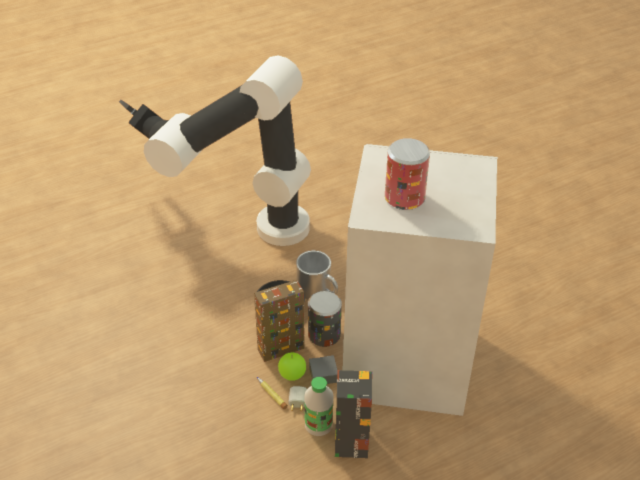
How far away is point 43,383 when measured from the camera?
1.943 metres

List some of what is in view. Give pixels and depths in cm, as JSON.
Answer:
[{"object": "mug", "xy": [315, 267], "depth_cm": 216.5}, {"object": "can", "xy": [324, 318], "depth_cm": 195.6}]

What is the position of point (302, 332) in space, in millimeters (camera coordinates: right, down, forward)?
(-38, 202, 1980)

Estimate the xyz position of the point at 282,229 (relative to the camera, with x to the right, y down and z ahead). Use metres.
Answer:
(-0.094, -0.026, 2.260)

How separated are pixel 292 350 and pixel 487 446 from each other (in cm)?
46.9

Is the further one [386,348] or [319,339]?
[319,339]

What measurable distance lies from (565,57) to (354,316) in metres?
1.586

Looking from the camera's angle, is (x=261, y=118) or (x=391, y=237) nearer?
(x=391, y=237)

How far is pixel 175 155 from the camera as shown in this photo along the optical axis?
200.5cm

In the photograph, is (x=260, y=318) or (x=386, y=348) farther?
(x=260, y=318)

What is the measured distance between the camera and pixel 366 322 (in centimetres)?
174.2

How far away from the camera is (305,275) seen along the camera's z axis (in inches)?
81.94

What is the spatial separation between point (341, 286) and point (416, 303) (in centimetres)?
49.5

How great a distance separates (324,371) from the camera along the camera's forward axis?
1.937 m

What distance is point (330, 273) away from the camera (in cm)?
211.8

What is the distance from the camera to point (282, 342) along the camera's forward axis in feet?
6.473

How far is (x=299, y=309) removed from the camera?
1.926 metres

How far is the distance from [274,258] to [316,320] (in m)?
0.314
